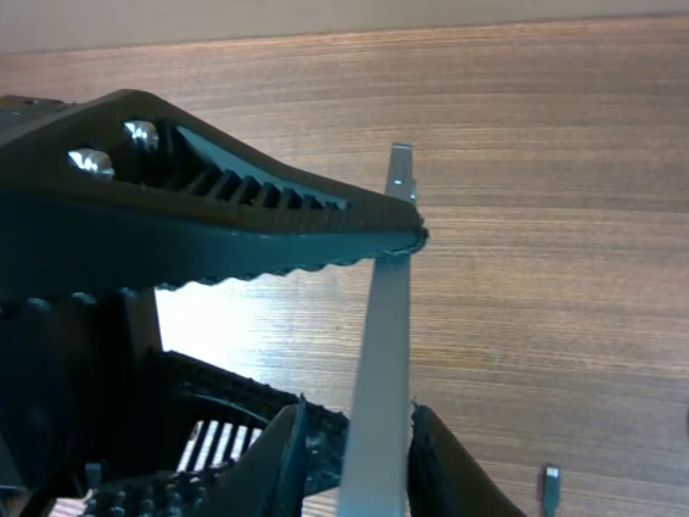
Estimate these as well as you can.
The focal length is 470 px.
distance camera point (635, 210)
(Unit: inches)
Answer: About 17.0 inches
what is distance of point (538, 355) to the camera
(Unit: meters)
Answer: About 0.405 meters
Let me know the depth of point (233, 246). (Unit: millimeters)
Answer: About 83 millimeters
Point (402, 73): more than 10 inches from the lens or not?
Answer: Yes
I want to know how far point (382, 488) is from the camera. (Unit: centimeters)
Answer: About 6.1 centimeters
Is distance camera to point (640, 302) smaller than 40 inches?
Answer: Yes
